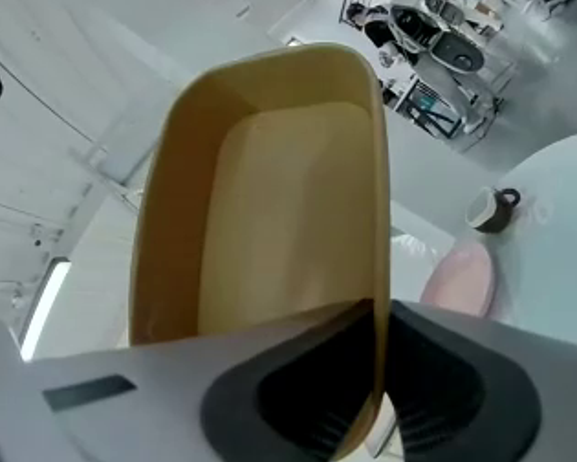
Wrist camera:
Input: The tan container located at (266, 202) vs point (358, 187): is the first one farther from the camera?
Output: Yes
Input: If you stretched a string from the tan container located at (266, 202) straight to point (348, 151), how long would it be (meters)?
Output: 0.055 meters
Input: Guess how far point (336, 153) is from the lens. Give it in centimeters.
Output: 14.5 centimeters
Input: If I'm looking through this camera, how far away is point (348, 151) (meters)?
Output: 0.142 meters
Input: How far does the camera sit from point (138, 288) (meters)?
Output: 0.158 meters
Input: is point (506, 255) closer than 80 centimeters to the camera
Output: Yes
